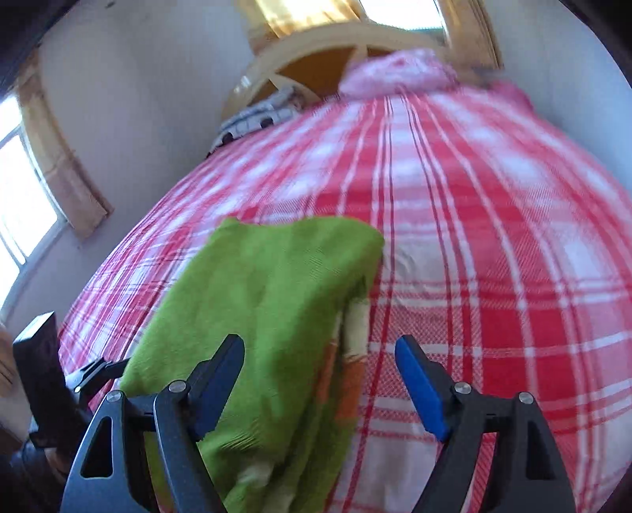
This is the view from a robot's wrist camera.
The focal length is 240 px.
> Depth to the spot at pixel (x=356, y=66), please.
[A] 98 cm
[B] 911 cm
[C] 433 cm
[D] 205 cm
A
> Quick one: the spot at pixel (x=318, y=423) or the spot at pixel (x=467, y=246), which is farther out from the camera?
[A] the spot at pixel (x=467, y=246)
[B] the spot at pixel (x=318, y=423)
A
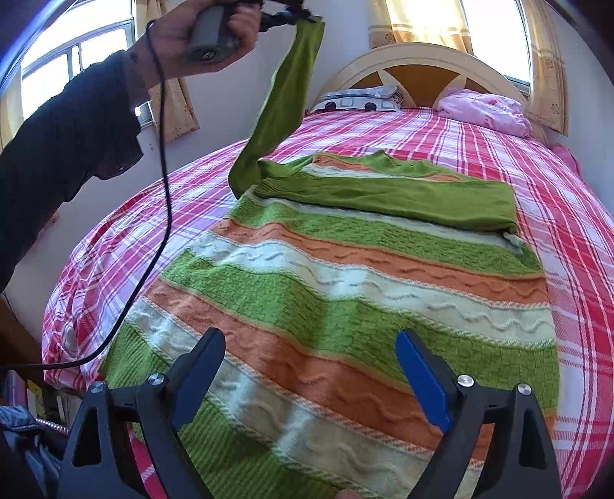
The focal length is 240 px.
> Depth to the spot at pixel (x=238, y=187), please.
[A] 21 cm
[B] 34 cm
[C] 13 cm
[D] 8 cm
B
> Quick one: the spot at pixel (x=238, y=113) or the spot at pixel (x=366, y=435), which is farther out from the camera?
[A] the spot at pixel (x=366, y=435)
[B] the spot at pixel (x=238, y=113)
B
